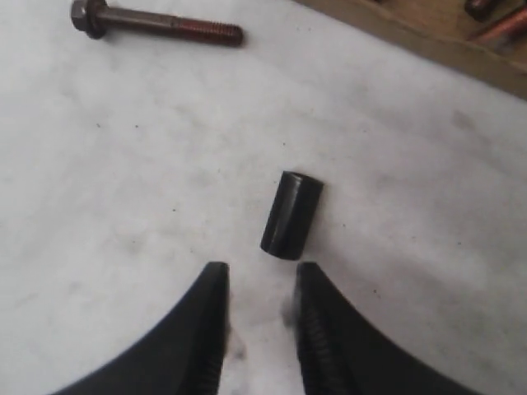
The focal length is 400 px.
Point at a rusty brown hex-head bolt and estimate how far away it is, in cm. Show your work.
Location: (157, 25)
Opposite edges: (71, 18), (240, 27)
Apparent size = sqrt((240 - 71)**2 + (27 - 18)**2) = 169 px
Real size ~ 7.3 cm
Depth = focal length * real size / apparent size = 400 * 7.3 / 169 = 17.3 cm
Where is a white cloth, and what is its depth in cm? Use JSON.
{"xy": [124, 164], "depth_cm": 18.8}
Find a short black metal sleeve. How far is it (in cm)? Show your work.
Location: (291, 215)
Opposite edges: (278, 257), (304, 174)
Apparent size = sqrt((304 - 278)**2 + (257 - 174)**2) = 87 px
Real size ~ 3.5 cm
Depth = focal length * real size / apparent size = 400 * 3.5 / 87 = 16.1 cm
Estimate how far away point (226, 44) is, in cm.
17.8
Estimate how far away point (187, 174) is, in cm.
18.3
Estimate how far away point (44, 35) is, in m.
0.196
